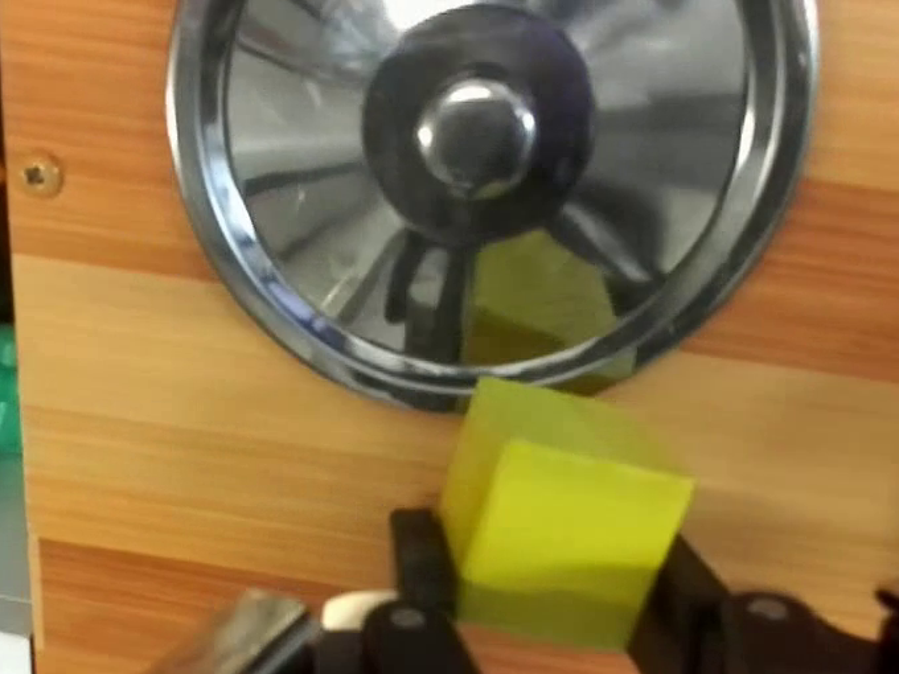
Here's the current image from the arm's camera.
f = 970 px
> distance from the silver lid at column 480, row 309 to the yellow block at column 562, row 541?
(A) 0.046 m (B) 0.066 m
A
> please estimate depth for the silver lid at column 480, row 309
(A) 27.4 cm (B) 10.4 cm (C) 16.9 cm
C
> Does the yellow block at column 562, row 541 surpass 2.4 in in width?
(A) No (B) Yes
A
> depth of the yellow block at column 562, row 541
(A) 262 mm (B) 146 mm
B
